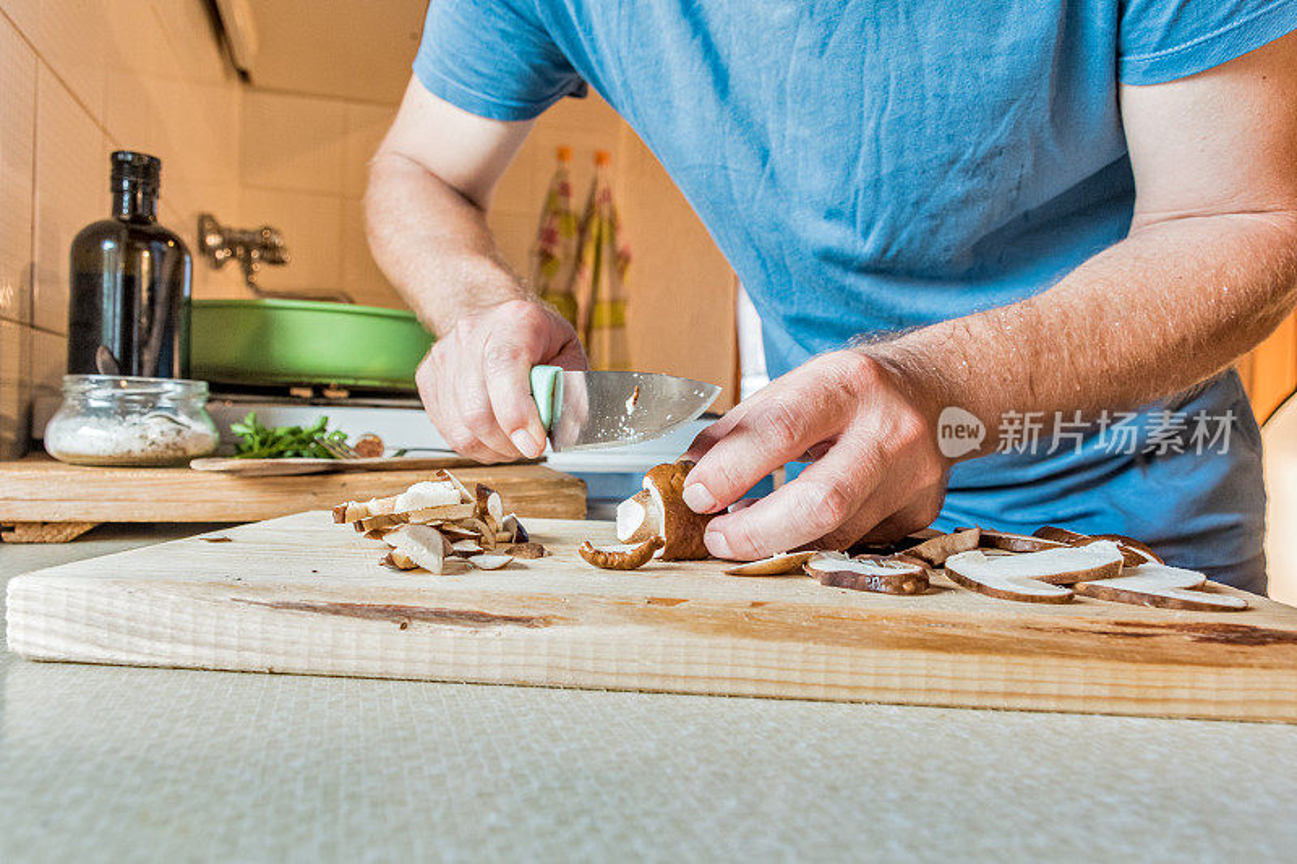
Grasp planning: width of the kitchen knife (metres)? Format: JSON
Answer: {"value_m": 0.051}
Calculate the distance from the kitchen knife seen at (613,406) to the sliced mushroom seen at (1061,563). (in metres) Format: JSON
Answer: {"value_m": 0.307}
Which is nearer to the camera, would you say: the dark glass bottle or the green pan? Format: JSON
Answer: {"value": "dark glass bottle"}
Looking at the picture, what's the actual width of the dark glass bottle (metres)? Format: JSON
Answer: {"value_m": 0.111}
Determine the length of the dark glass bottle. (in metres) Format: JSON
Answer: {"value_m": 0.209}
